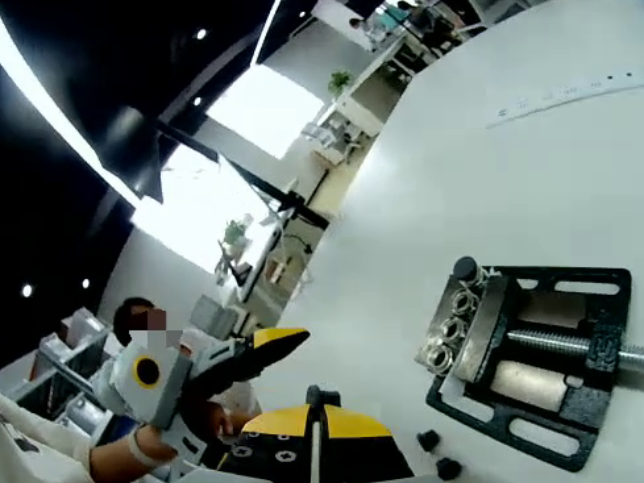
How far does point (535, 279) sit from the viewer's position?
0.174 metres

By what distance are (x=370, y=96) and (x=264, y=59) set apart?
2.427 meters

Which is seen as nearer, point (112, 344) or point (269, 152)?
point (112, 344)

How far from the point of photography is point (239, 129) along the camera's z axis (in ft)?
13.602

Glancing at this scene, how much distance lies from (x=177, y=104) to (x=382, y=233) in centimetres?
385.1

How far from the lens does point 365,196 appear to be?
61.9cm

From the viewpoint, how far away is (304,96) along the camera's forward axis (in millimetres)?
4389

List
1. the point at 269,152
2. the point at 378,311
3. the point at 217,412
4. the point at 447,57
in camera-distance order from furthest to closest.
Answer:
the point at 269,152 > the point at 447,57 > the point at 378,311 > the point at 217,412

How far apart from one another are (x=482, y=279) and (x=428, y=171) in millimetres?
295

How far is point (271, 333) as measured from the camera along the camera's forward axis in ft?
0.780

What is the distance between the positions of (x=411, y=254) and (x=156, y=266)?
413.1cm

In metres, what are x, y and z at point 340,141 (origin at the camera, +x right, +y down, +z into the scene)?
(0.275, -1.465, 3.899)

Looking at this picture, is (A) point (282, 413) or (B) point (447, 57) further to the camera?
(B) point (447, 57)

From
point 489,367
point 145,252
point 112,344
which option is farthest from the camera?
point 145,252

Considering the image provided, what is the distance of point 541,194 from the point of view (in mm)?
207

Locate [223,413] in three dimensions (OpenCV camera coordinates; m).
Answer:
(-0.097, 0.168, 0.225)

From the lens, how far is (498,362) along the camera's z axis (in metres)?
0.144

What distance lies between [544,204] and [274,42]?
5405 millimetres

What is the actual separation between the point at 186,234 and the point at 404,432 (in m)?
4.089

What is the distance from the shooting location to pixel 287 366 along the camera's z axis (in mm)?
485

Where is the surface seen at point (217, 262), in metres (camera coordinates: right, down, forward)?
(-1.499, 0.285, 3.836)

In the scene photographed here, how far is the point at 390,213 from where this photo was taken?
1.543ft

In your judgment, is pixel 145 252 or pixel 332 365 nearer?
pixel 332 365
